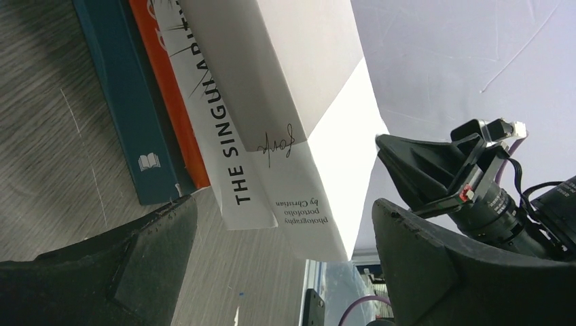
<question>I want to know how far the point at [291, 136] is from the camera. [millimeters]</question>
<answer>151mm</answer>
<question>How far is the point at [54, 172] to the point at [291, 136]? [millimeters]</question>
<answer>140mm</answer>
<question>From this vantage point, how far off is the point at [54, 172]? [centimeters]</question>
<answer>16.9cm</answer>
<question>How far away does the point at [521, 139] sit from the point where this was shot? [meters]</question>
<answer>0.350m</answer>
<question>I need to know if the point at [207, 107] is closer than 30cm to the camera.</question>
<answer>yep</answer>
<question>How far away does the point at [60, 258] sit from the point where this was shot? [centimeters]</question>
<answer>6.8cm</answer>
